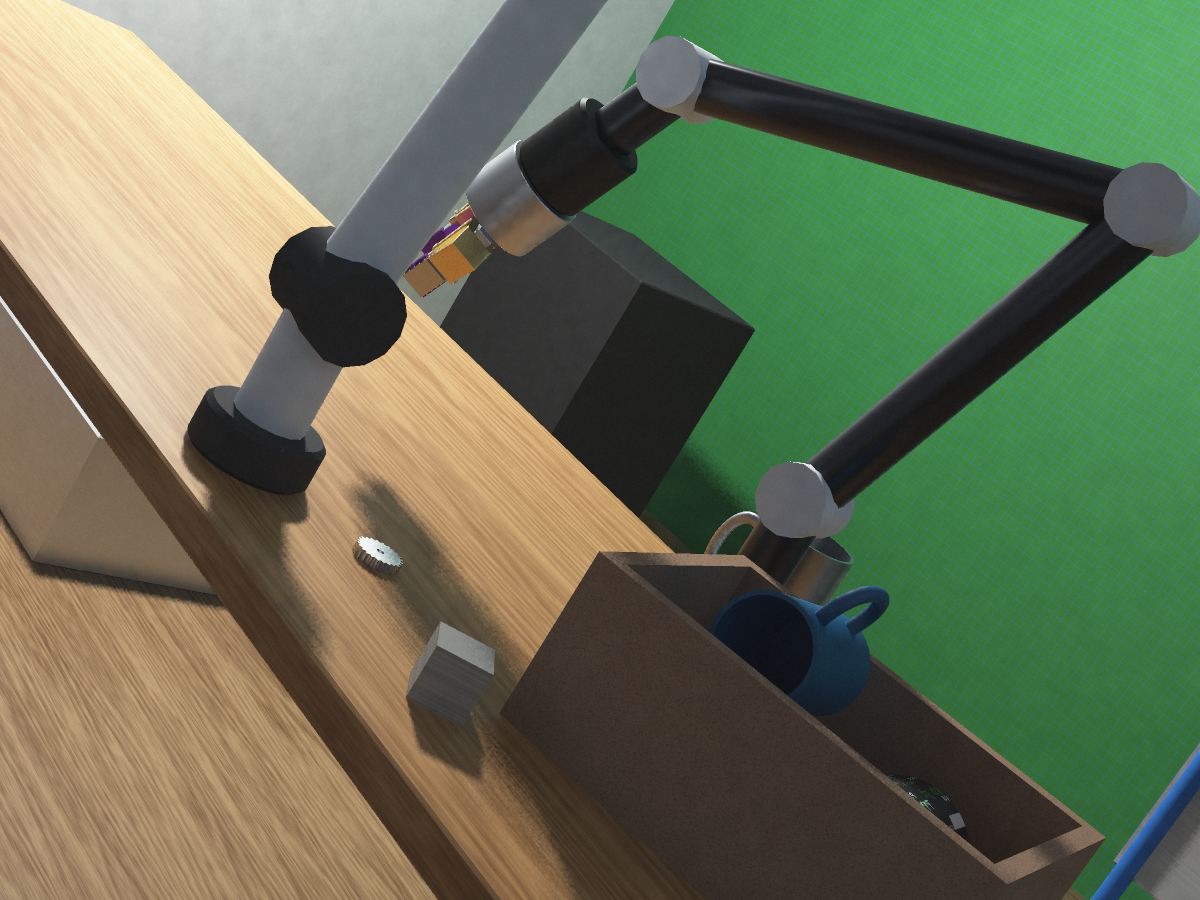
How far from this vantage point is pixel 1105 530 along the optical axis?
14.064 ft

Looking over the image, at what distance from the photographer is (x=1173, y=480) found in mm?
4205

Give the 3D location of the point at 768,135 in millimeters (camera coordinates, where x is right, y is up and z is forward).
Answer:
(464, 867, 5062)

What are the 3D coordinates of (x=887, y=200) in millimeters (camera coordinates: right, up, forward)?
(750, 651, 4794)

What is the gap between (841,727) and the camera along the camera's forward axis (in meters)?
1.20

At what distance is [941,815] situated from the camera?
3.600 feet

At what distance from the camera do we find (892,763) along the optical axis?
46.59 inches

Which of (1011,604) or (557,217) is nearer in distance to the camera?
(557,217)

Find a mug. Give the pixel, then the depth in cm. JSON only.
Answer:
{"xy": [789, 643], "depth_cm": 117.9}

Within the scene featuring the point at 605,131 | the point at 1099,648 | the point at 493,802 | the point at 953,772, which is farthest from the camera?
the point at 1099,648

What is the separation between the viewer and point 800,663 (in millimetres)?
1174

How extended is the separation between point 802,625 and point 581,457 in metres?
3.05

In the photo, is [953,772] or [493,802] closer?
[493,802]

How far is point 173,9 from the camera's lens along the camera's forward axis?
14.186 feet

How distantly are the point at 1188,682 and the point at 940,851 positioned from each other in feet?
11.00

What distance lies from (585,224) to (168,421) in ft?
10.31

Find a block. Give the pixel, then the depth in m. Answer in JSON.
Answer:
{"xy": [451, 674], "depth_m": 1.059}

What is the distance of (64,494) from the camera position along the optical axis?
2.84 m

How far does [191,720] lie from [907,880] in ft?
6.18
